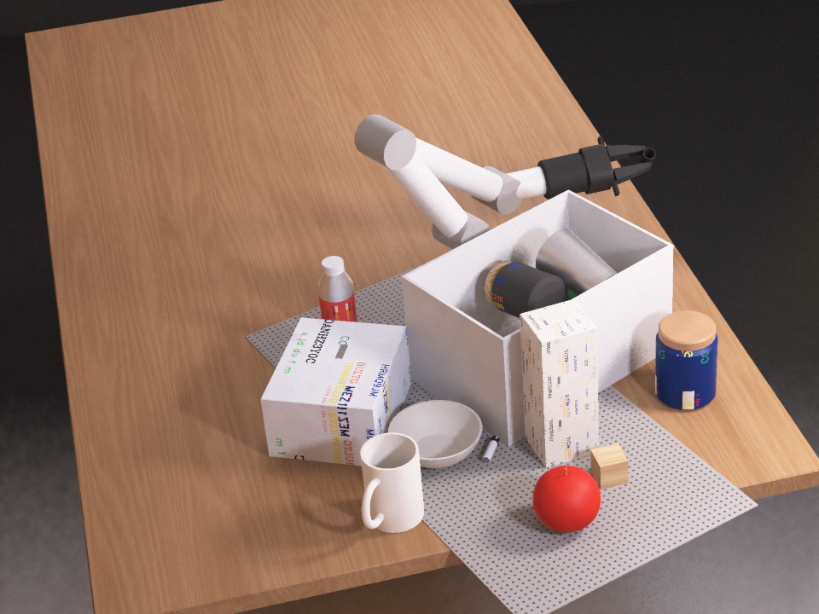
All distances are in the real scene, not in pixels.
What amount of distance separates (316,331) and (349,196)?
1.667 feet

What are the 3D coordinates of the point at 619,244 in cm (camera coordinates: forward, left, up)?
(237.4, -28.7, 8.6)

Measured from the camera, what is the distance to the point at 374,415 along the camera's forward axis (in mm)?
2180

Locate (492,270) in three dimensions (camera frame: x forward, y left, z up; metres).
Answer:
(2.345, -0.112, 0.049)

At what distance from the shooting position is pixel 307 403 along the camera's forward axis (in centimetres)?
219.1

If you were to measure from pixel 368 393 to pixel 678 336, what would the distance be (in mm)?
403

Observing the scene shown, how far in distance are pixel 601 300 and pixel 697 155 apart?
2240 mm

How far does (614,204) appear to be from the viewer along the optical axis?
8.867ft

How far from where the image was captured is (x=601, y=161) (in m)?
2.563

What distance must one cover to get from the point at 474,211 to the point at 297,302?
1.136ft

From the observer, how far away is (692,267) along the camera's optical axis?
13.097 ft

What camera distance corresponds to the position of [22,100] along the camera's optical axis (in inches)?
193.39

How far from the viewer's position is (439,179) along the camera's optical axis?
2372 mm

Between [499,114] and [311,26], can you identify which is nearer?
[499,114]

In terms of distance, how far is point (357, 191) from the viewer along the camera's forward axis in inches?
109.84

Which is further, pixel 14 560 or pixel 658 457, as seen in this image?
pixel 14 560

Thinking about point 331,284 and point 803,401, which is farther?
point 803,401
